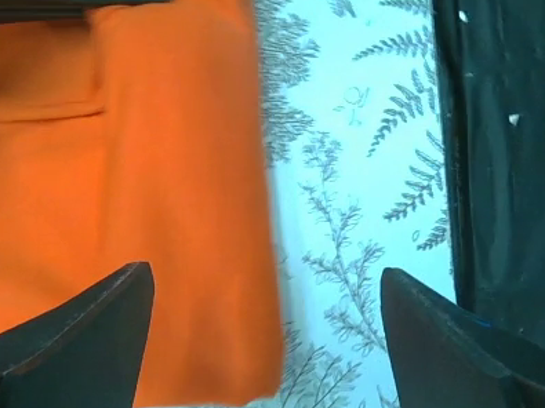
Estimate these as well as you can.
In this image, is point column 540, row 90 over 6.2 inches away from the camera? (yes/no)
Yes
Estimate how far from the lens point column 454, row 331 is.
About 3.8 inches
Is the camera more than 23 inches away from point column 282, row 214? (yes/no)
No
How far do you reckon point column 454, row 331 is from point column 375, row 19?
About 7.1 inches
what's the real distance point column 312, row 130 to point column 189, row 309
About 3.8 inches
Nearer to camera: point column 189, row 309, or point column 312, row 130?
Point column 189, row 309
